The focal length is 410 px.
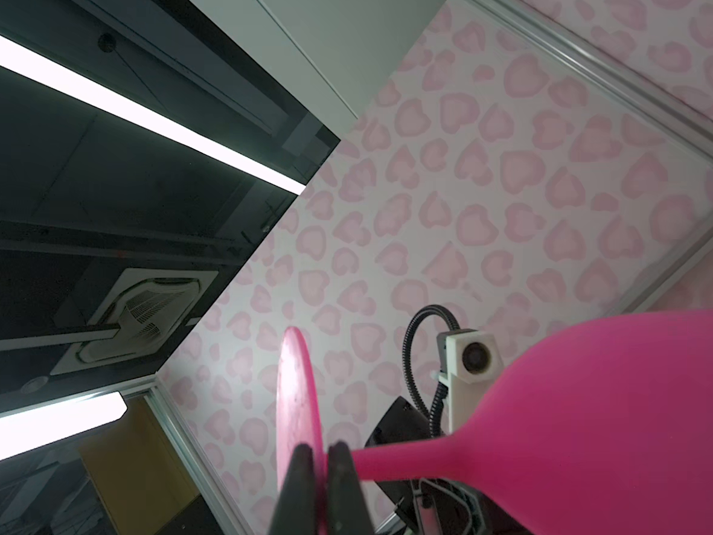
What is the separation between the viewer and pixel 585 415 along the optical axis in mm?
124

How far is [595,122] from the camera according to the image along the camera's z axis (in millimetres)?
691

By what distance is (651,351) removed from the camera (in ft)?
0.433

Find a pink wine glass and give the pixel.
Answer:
(681, 437)

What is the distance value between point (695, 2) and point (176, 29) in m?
2.213

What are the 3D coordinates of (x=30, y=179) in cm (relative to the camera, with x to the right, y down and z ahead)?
(-199.1, -49.9, 224.3)

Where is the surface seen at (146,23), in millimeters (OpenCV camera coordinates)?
(-1059, -1148, 1858)

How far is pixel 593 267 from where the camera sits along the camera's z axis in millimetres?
693

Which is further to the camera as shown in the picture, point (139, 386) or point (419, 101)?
point (139, 386)

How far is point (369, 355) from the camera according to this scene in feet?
2.637

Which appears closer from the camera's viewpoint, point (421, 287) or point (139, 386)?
point (421, 287)

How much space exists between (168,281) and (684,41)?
292.4 centimetres

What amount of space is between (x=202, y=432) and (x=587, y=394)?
0.933 m

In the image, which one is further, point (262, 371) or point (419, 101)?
point (262, 371)

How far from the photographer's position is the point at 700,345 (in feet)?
0.430

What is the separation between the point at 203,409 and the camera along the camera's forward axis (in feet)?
2.977

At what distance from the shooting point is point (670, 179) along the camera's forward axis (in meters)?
0.661

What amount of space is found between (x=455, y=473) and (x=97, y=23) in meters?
2.526
